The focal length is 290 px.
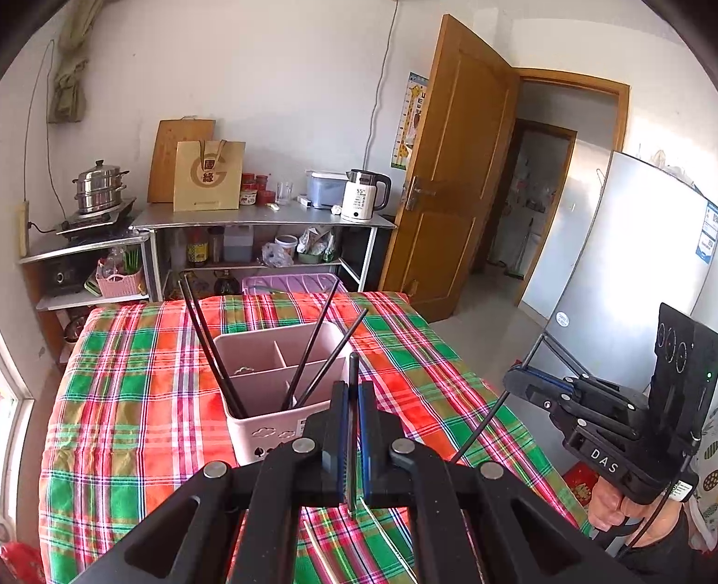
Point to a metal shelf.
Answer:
(265,218)

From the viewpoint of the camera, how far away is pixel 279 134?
4.344 feet

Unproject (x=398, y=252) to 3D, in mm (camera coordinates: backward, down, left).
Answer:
(-1508, -211, -210)

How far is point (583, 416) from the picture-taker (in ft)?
0.406

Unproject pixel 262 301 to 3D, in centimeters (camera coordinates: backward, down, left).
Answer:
(-60.2, 1.8, 21.1)

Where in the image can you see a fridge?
(636,269)

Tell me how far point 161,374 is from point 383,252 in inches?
50.27

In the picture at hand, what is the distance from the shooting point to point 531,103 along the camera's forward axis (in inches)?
86.01

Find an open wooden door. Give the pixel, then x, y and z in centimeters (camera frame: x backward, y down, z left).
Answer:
(450, 176), at (-142.6, -64.3, -50.3)

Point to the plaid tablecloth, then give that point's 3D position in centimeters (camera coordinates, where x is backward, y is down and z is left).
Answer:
(126, 408), at (-28.2, 15.9, 33.5)

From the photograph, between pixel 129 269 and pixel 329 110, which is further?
pixel 329 110

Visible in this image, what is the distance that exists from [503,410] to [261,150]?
5.006ft

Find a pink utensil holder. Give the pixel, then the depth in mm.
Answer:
[284, 385], 296 mm

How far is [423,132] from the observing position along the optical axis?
1.195m

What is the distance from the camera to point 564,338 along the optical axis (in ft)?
2.799

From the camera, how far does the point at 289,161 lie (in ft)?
4.666

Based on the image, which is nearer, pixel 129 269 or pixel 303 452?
pixel 303 452

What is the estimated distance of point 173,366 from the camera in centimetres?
38.3

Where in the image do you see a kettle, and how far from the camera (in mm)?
(362, 194), 1233 mm

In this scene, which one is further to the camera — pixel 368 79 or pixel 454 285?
pixel 454 285

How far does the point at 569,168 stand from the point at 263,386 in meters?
3.007

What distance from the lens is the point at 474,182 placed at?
1.557 metres

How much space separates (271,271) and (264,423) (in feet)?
4.409
